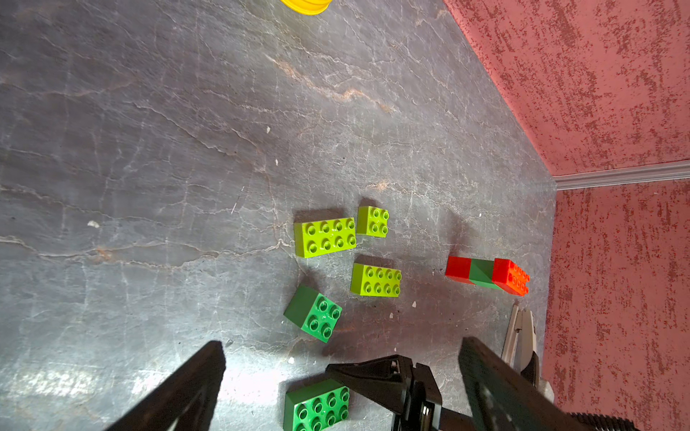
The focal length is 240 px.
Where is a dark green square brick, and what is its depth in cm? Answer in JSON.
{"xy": [313, 313], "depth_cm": 21.1}
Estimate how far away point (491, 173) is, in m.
0.51
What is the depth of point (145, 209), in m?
0.18
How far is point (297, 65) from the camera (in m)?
0.25
